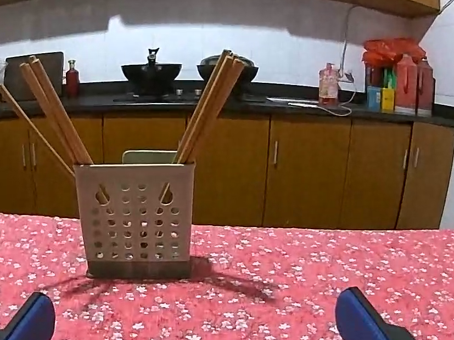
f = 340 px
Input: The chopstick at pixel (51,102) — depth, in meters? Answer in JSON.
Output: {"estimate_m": 0.31}
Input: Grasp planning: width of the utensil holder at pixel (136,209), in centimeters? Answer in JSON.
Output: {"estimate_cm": 13}
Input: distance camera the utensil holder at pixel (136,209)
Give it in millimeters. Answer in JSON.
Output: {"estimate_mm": 371}
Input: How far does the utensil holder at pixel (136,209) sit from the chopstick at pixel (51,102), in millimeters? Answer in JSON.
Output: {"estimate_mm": 147}
